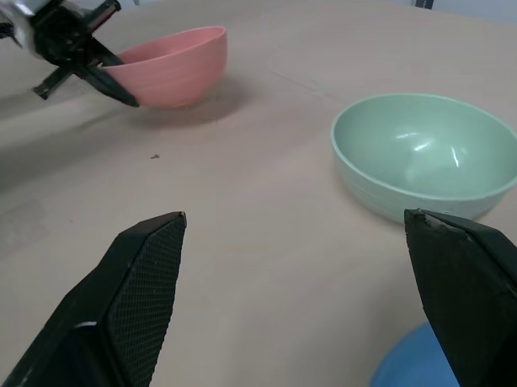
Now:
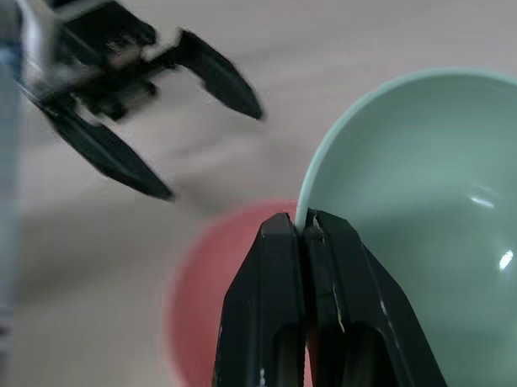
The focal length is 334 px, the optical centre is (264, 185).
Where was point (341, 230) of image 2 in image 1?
on the gripper
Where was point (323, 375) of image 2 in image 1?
on the gripper
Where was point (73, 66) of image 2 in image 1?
out of view
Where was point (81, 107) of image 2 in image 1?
out of view
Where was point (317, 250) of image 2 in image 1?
on the gripper
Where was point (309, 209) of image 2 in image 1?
on the gripper
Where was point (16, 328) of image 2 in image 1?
out of view
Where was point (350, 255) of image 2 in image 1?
on the gripper
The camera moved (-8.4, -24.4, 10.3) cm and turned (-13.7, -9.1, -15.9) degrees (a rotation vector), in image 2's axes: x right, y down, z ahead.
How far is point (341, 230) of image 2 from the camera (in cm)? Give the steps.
In image 1: it moves with the camera, so can't triangulate
Estimated depth ≈ 7.8 cm
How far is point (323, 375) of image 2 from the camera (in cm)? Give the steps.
In image 1: it moves with the camera, so can't triangulate
Estimated depth ≈ 6.4 cm
